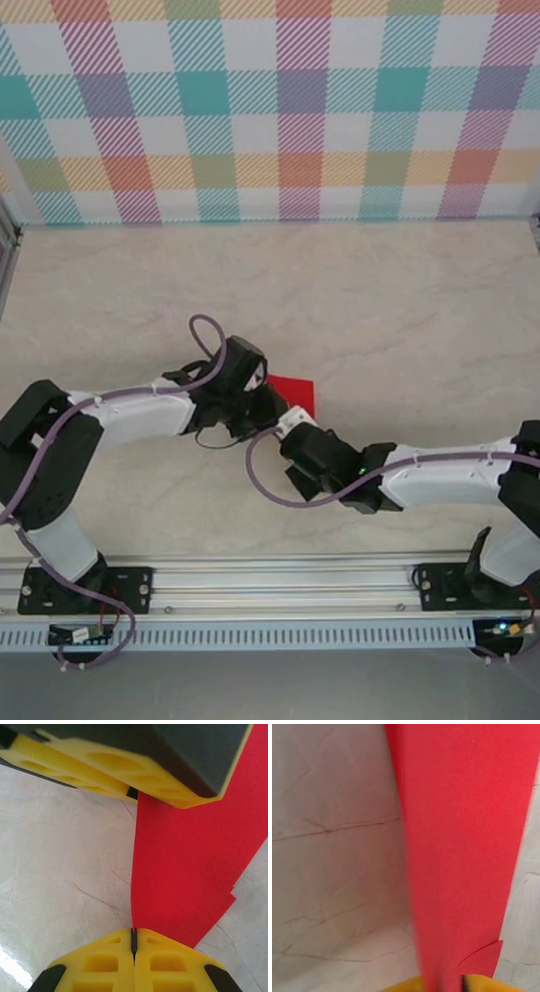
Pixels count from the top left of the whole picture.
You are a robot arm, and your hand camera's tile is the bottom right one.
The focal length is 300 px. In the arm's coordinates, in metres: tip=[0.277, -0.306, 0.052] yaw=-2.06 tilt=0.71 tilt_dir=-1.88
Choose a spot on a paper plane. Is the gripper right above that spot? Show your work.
Paper plane: at (464, 836)
Where the gripper would land: (393, 944)
Gap right in the picture ≈ 0.029 m
Gap up in the picture ≈ 0.040 m
Picture right, in the arm's axes = (cos(yaw), sin(yaw)) = (cos(-2.06), sin(-2.06)) = (-0.470, -0.883)
Picture up, in the arm's axes = (-sin(yaw), cos(yaw)) = (0.883, -0.470)
Move = gap right × picture right + gap up × picture up = 0.029 × (-0.470, -0.883) + 0.040 × (0.883, -0.470) = (0.022, -0.044) m
Goal = tip + move = (0.277, -0.306) + (0.022, -0.044) = (0.299, -0.350) m
Distance to move = √(0.022² + (-0.044)²) = 0.049 m
Lined up (within 0.02 m)? 0.049 ≥ 0.02, so no
